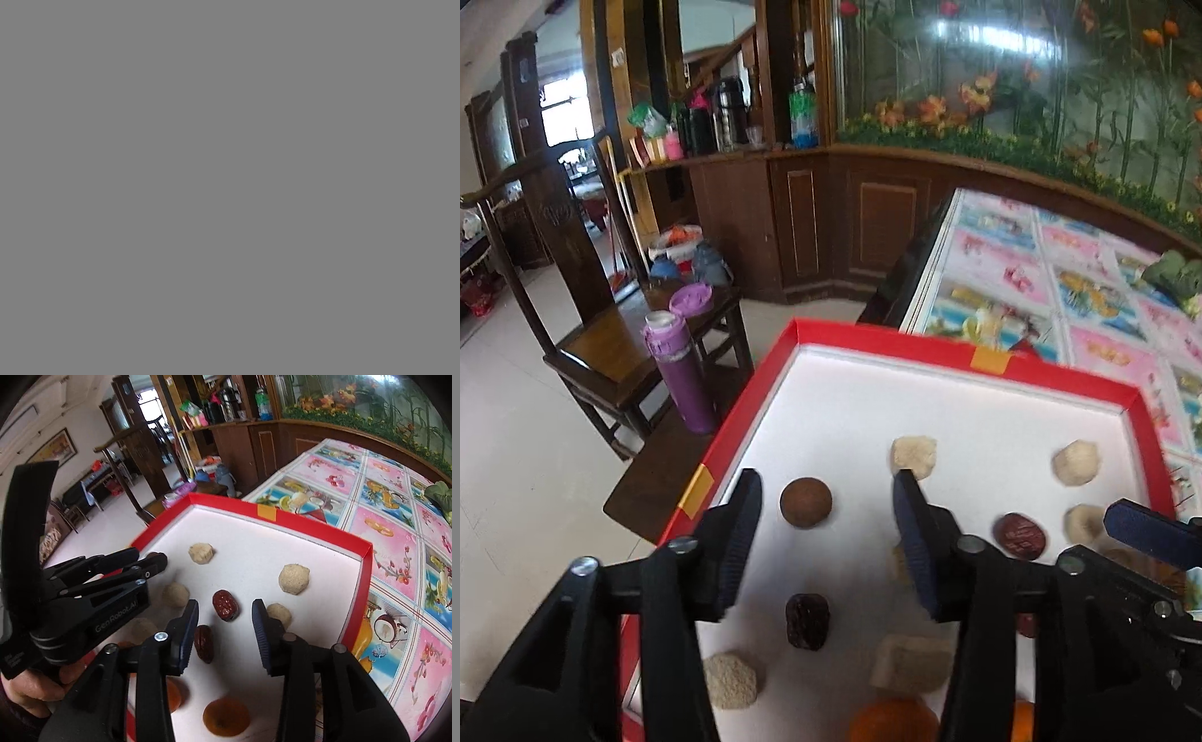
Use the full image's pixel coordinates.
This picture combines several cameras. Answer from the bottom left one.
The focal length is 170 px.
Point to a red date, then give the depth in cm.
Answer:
(224, 605), 13.7 cm

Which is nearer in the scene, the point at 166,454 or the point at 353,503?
the point at 353,503

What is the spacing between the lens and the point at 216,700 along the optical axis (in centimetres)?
9.0

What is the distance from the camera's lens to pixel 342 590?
0.132 metres

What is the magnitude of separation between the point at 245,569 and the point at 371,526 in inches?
7.90

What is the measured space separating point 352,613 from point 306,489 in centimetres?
21.8

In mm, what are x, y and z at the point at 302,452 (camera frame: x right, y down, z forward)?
(603, -838, 1051)

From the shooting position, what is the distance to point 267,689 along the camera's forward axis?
0.100 meters

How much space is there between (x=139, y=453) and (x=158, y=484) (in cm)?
23.7

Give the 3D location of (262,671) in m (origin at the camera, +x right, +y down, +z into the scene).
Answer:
(0.029, 0.083, 0.111)

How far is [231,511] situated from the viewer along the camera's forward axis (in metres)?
0.227

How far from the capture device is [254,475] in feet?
4.550

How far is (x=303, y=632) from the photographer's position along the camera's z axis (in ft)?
0.397

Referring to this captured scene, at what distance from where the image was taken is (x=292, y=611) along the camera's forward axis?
135 millimetres

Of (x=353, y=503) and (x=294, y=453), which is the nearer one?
(x=353, y=503)

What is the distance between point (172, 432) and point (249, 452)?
1074 millimetres

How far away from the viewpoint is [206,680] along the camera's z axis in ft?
0.376

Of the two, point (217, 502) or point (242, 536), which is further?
point (217, 502)

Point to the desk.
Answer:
(396, 522)
